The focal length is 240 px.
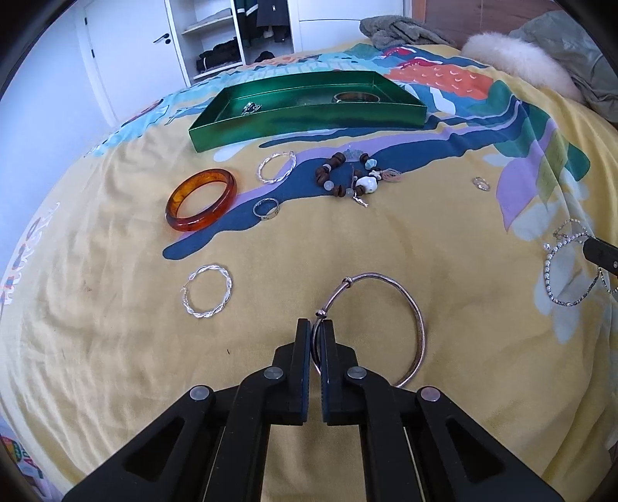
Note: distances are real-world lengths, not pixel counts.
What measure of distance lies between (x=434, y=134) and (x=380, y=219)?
173mm

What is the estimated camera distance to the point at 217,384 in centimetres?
11.5

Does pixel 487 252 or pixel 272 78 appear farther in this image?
pixel 272 78

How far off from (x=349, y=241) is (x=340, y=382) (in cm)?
10.6

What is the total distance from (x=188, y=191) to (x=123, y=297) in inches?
4.82

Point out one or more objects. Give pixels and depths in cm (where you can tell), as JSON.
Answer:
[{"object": "grey blanket", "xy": [401, 30]}, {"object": "thin silver bangle", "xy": [418, 324]}, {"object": "olive coat", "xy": [579, 58]}, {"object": "amber bangle", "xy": [201, 201]}, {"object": "bead bracelet", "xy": [347, 178]}, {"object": "green tray", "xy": [309, 115], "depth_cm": 23.8}]

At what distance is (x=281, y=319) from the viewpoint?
0.135 metres

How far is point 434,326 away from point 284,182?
160 millimetres

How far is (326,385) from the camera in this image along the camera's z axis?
6.9 centimetres

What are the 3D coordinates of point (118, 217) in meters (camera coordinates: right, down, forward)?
(-0.231, -0.053, 0.206)

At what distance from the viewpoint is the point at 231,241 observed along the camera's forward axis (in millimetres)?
169

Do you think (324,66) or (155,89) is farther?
(155,89)

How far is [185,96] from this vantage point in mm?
508

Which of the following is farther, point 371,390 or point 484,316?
point 484,316

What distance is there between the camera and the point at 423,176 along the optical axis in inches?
7.64

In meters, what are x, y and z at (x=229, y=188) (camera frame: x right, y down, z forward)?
(-0.074, -0.065, 0.192)

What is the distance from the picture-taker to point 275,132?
0.822ft

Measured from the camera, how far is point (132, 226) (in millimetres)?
195
